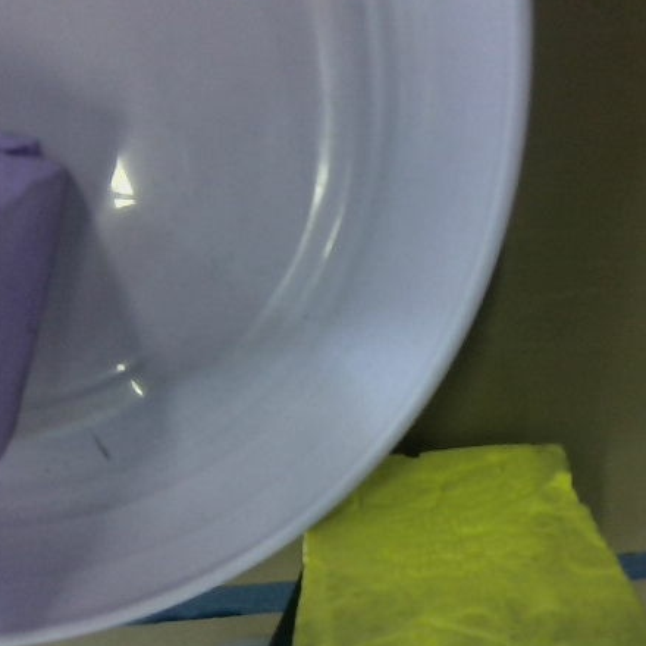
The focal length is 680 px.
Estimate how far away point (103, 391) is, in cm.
14.1
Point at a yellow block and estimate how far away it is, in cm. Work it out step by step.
Location: (469, 583)
Endpoints: (301, 572), (623, 572)
Apparent size = 623 - 301 = 322 px
True size ≈ 5.8 cm
Distance = focal length · true size / apparent size = 680 · 5.8 / 322 = 12.2 cm
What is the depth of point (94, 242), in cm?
12.9
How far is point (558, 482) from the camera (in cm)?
14.4
